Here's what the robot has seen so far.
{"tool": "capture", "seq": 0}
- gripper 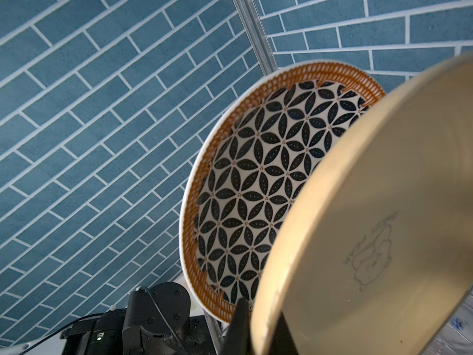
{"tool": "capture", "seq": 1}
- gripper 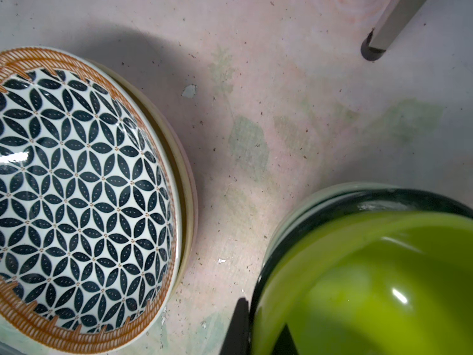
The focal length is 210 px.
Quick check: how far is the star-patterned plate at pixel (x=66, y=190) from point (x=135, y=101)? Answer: 0.116m.
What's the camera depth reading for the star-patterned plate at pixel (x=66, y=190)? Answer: 0.195m.
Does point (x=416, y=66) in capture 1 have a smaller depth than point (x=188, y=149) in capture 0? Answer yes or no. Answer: Yes.
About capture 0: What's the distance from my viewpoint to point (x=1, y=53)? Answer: 0.425m.
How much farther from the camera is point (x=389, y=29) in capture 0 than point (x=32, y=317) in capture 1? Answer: 0.127m.
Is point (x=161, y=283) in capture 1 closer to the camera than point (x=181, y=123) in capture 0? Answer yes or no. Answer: Yes.
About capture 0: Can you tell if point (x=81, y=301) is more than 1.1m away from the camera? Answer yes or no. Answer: No.
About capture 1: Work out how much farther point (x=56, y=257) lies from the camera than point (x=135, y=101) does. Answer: 0.070m.
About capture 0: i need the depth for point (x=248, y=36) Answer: 0.584m.
